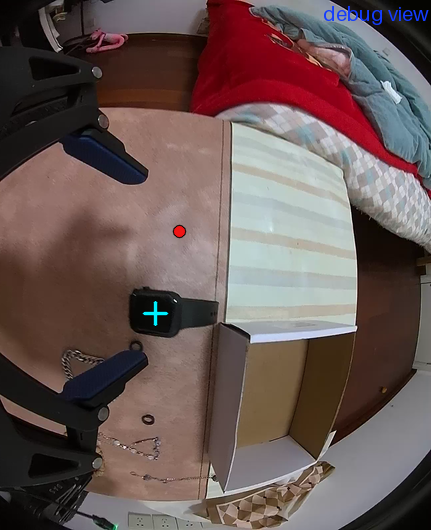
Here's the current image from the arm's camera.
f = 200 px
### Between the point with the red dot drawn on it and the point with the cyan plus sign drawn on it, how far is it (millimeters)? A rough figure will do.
Somewhere around 87 mm.

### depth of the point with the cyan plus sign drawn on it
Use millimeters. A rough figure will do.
Close to 136 mm.

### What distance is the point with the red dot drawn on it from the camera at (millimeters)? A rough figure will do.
192 mm or so.

